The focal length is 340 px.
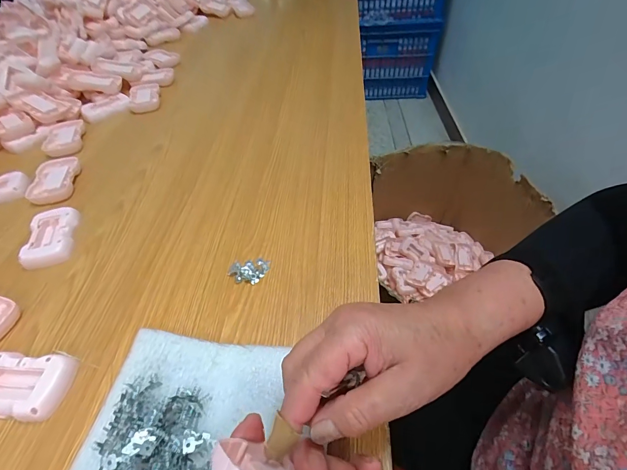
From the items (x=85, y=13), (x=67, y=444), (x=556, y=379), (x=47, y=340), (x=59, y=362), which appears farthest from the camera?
(x=85, y=13)

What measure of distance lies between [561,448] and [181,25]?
3.674 ft

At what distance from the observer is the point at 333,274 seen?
0.366 m

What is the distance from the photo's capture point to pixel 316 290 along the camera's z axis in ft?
1.156

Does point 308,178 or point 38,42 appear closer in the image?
point 308,178

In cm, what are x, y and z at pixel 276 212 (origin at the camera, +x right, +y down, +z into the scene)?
(-4.8, -2.9, 43.4)

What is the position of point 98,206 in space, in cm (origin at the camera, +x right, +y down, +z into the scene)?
(-29.8, -4.0, 46.6)

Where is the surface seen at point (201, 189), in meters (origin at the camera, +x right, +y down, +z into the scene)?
(-0.158, -0.064, 0.473)

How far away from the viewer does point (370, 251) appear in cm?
38.4

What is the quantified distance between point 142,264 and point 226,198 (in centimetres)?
13.6

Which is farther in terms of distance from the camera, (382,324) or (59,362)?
(59,362)

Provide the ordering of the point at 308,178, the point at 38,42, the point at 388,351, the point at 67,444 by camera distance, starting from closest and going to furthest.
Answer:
the point at 388,351 → the point at 67,444 → the point at 308,178 → the point at 38,42

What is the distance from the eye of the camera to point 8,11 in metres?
0.823

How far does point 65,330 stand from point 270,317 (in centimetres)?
20.7

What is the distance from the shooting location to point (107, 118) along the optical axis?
2.020 feet

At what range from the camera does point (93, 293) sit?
0.365 m

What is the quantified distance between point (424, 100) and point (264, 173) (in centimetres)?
179.6

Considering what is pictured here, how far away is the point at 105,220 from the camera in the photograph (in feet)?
1.454

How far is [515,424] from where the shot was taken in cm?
30.9

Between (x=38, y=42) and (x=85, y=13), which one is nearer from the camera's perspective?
(x=38, y=42)

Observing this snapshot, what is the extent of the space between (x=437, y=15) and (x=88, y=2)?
1436 mm

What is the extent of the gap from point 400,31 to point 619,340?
1.804 meters

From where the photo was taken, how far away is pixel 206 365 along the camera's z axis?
0.294 m
